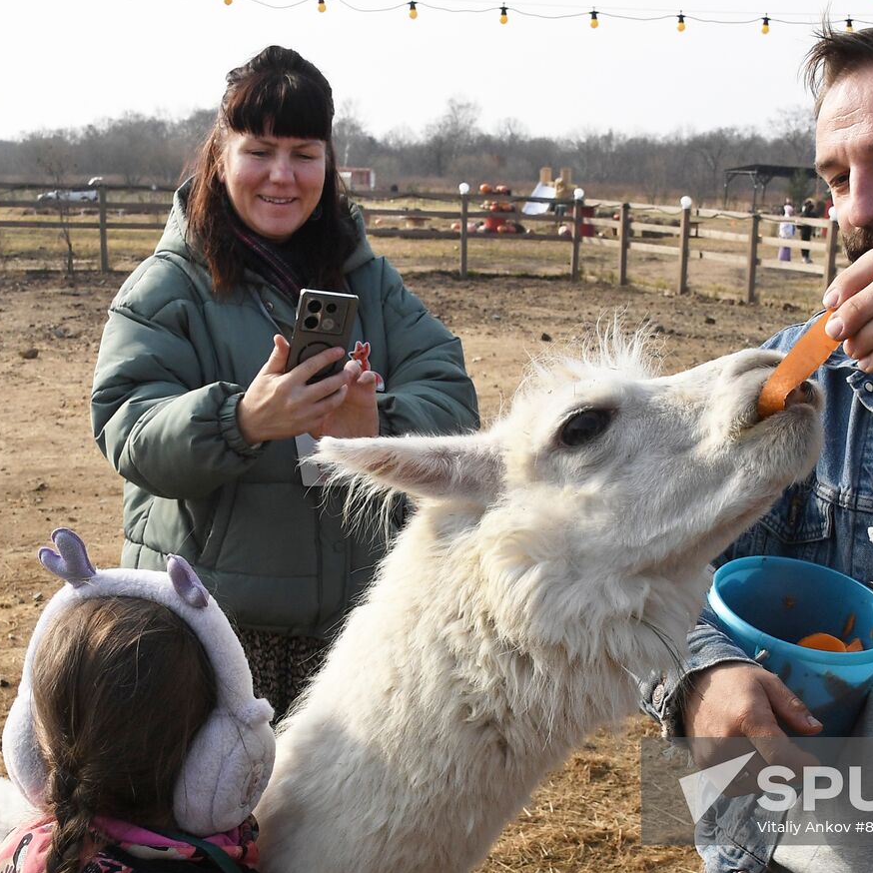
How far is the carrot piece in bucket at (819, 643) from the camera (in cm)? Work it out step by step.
Edge pixels: (798, 641), (847, 650)
Actual size: about 9.0 cm
Apparent size = sqrt((847 - 798)^2 + (650 - 641)^2) = 50 px
Focal length: about 1100 px
Distance = focal length * actual size / apparent size = 1100 * 9.0 / 50 = 198.0 cm
